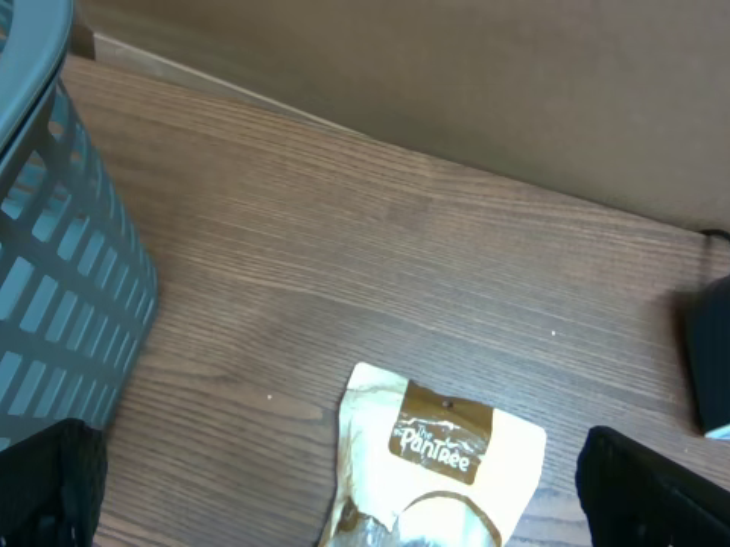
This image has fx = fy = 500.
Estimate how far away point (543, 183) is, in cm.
46.4
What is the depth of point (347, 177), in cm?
46.7
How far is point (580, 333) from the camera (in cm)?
41.5
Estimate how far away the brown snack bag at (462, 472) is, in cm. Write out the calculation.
Real size ≈ 14.8 cm
Opposite edges: (339, 454), (538, 484)
Apparent size = sqrt((538 - 339)^2 + (484 - 454)^2) = 201 px
Depth = focal length * real size / apparent size = 500 * 14.8 / 201 = 36.8 cm
